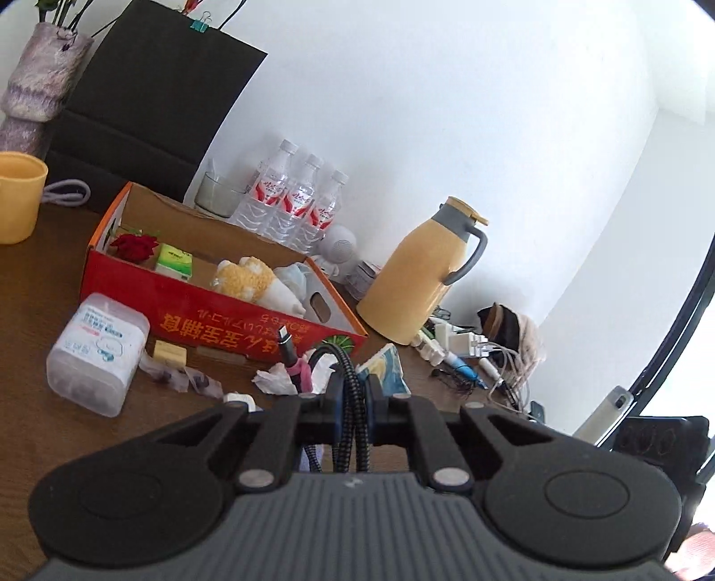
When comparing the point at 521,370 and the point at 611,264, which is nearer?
the point at 521,370

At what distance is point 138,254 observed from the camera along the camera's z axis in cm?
33.8

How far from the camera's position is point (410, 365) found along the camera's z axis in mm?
628

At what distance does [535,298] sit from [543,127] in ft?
2.52

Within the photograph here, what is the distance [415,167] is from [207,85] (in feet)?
1.68

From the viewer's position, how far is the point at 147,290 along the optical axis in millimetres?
252

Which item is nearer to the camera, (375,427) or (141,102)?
(375,427)

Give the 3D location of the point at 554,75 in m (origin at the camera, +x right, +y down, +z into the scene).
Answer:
(0.630, -0.706, 0.735)

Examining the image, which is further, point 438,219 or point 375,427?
point 438,219

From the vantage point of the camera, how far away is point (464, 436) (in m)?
0.09

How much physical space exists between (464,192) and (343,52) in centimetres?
49.6

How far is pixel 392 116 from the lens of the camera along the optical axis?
2.119 ft

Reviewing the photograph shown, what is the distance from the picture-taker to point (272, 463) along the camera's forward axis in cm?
6.3

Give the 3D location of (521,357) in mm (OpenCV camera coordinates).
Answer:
(606, 212, 1097)

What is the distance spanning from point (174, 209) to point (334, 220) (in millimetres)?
379

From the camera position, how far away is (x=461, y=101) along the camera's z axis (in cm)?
68.5

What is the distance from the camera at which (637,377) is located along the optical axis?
109.1 centimetres
